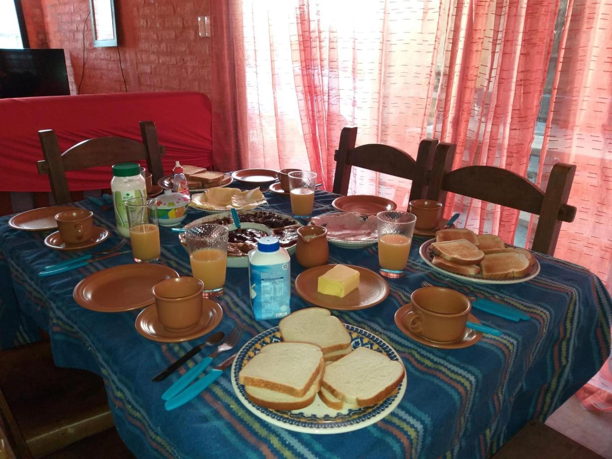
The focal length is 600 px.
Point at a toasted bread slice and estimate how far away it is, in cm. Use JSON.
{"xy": [284, 368], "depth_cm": 86.1}
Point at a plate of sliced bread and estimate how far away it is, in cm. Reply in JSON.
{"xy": [318, 375], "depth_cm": 85.7}
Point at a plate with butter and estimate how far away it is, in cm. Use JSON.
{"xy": [341, 286], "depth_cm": 110.4}
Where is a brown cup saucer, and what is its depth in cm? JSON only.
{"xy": [456, 344], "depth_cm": 96.5}
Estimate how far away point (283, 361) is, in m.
0.879
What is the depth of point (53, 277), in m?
1.200
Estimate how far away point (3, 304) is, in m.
1.431
